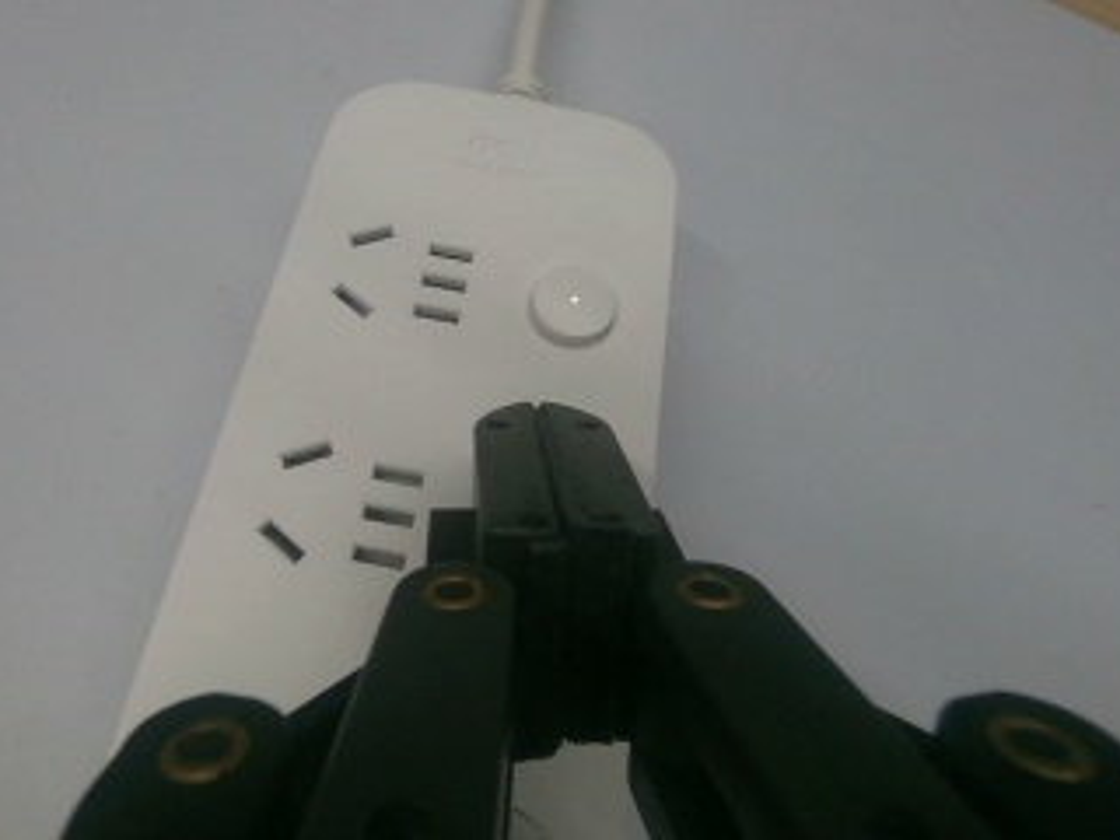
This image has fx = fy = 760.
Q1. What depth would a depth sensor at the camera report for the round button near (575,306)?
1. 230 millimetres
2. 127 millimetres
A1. 2. 127 millimetres

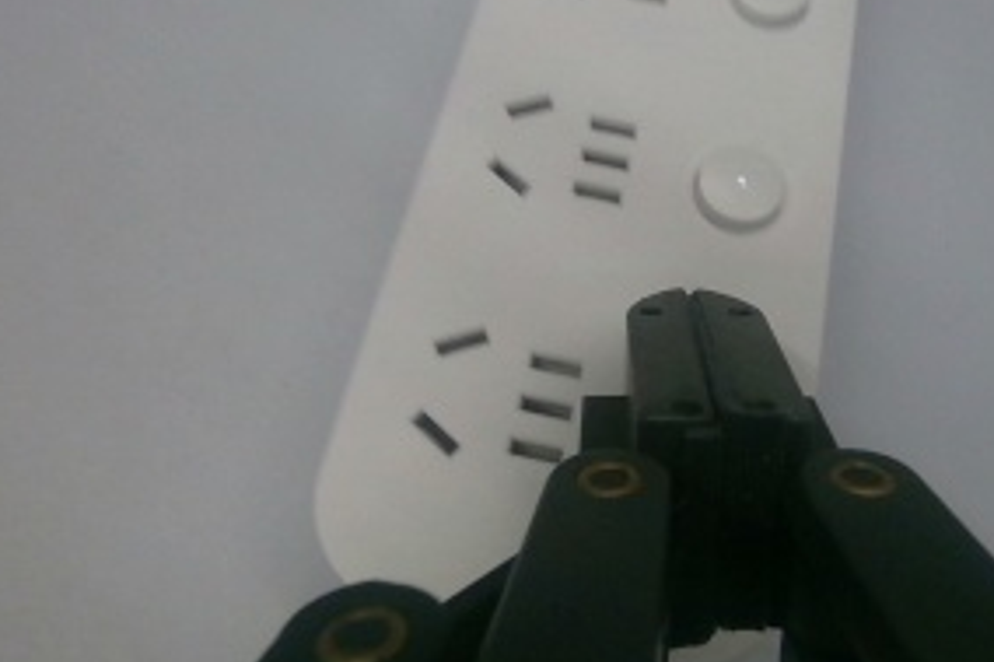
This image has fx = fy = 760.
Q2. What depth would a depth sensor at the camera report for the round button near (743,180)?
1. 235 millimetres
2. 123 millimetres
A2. 2. 123 millimetres

